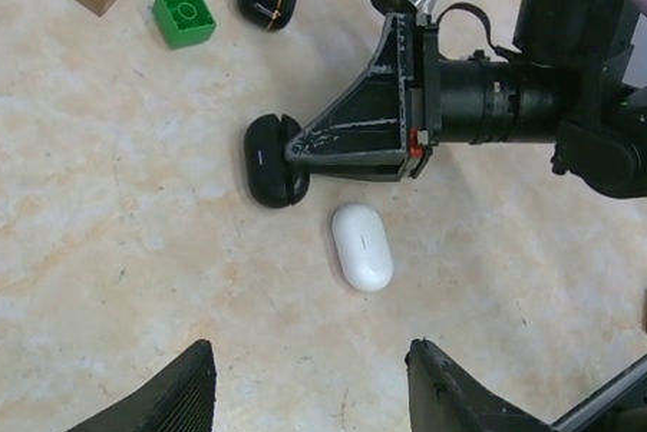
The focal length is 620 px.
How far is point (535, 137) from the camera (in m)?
0.436
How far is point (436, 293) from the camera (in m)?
0.494
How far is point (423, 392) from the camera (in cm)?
12.7
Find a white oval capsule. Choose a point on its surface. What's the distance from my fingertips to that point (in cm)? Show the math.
Where the fingertips would meet: pixel (312, 356), depth ≈ 14.9 cm
White oval capsule: pixel (359, 233), depth ≈ 44.5 cm
Forward = object depth - fingertip depth = 44.5 - 14.9 = 29.6 cm
Right of the fingertips ≈ 3.3 cm
Down from the fingertips ≈ -5.0 cm
Straight-line distance = √(forward² + right² + down²) = √(29.6² + 3.3² + (-5.0)²) = 30.2 cm
